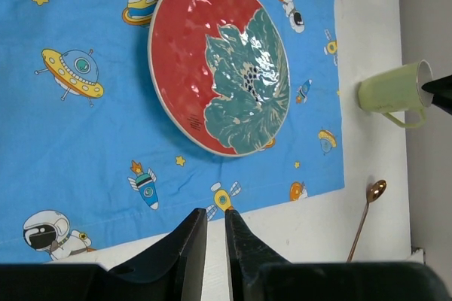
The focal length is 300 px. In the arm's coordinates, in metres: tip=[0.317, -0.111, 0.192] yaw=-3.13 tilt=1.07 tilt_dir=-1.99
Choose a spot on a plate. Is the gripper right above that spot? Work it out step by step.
Plate: pixel (218, 59)
Going straight down, the gripper lands at: (111, 205)
Error right in the picture ~ 0.123 m
Error up in the picture ~ 0.176 m
Picture right, in the arm's axes = (cos(yaw), sin(yaw)) = (cos(-3.13), sin(-3.13)) = (-1.000, -0.012)
Picture up, in the arm's axes = (-sin(yaw), cos(yaw)) = (0.012, -1.000)
Move = error right * picture right + error up * picture up = 0.123 * (-1.000, -0.012) + 0.176 * (0.012, -1.000) = (-0.121, -0.177) m
Goal = tip + move = (0.317, -0.111) + (-0.121, -0.177) = (0.196, -0.288) m
Distance to move = sqrt((-0.121)**2 + (-0.177)**2) = 0.214 m
Lined up (within 0.02 m)? 0.214 >= 0.02, so no
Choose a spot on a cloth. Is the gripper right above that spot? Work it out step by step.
Cloth: pixel (85, 155)
Going straight down, the gripper lands at: (111, 205)
Error right in the picture ~ -0.024 m
Error up in the picture ~ 0.047 m
Picture right, in the arm's axes = (cos(yaw), sin(yaw)) = (cos(-3.13), sin(-3.13)) = (-1.000, -0.012)
Picture up, in the arm's axes = (-sin(yaw), cos(yaw)) = (0.012, -1.000)
Move = error right * picture right + error up * picture up = -0.024 * (-1.000, -0.012) + 0.047 * (0.012, -1.000) = (0.025, -0.047) m
Goal = tip + move = (0.317, -0.111) + (0.025, -0.047) = (0.342, -0.158) m
Distance to move = sqrt(0.025**2 + (-0.047)**2) = 0.053 m
Lined up (within 0.02 m)? 0.053 >= 0.02, so no
